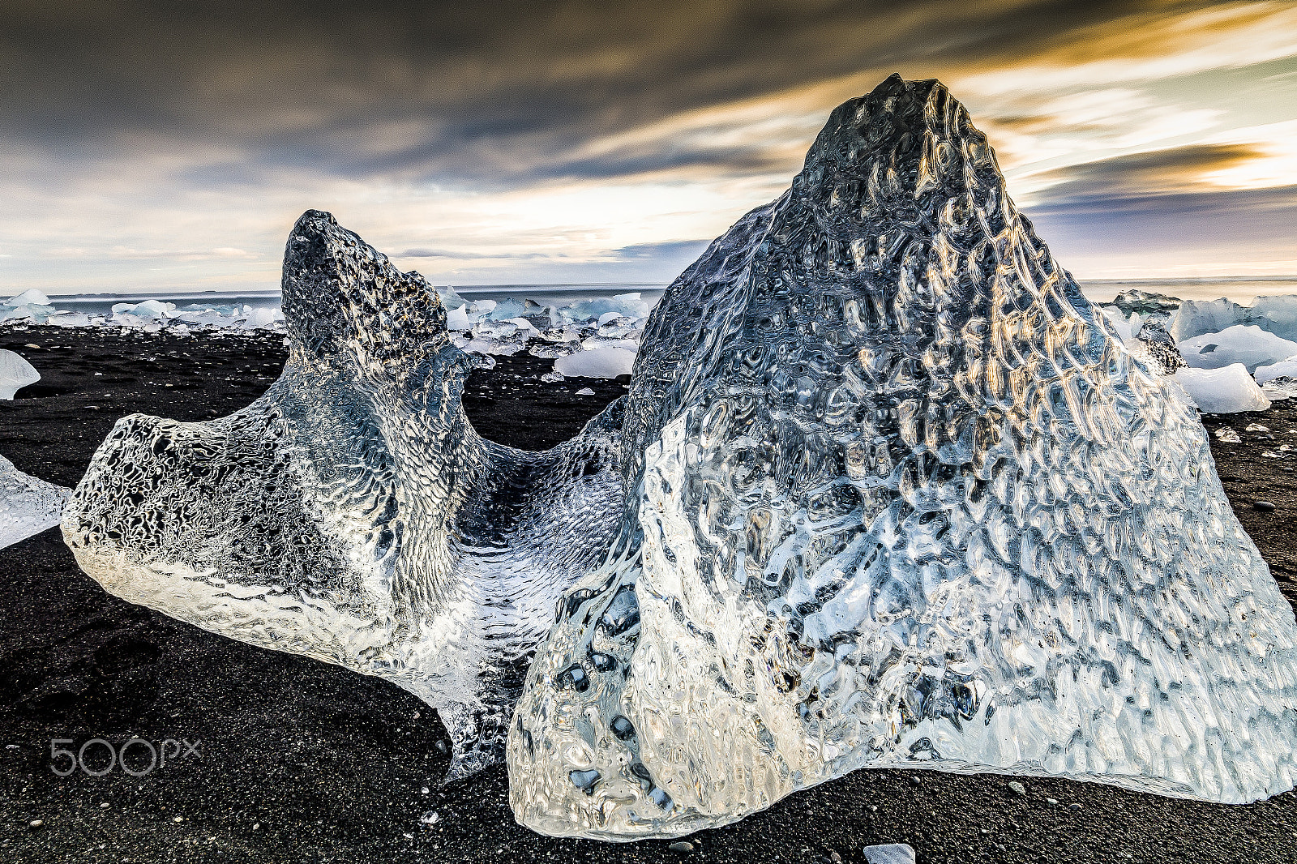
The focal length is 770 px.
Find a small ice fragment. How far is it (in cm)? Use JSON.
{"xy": [1222, 389], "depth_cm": 360.6}
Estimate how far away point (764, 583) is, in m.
1.01
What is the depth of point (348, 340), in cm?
146.3
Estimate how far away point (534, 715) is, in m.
0.99
